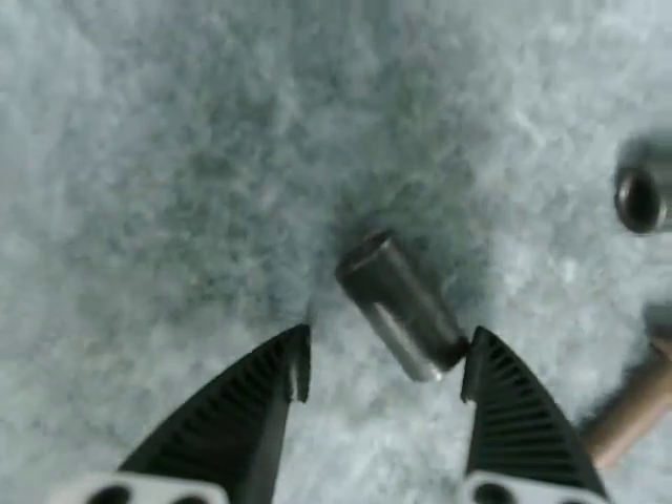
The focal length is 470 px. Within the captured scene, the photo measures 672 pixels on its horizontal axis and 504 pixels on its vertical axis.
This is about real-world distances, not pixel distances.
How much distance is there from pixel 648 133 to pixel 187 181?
0.121 m

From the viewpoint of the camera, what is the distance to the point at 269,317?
0.124 meters

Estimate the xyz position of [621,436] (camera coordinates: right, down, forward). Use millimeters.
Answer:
(76, 52, 134)

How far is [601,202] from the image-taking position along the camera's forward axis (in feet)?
0.416

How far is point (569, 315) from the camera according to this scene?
0.425 ft

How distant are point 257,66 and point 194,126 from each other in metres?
0.021

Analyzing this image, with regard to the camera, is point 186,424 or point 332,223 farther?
point 332,223

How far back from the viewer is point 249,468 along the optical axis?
81 mm

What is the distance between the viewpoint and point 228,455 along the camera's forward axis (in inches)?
3.27

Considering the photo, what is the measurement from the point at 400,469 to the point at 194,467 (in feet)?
0.229

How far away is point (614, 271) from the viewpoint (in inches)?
5.08

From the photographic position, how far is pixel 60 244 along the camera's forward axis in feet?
0.390

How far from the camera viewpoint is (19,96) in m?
0.115

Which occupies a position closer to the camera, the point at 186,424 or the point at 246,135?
the point at 186,424

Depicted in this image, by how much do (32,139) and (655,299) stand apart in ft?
0.550

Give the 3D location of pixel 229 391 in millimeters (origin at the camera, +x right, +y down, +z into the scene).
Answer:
(-25, 29, 99)

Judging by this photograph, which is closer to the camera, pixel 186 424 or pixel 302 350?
pixel 186 424
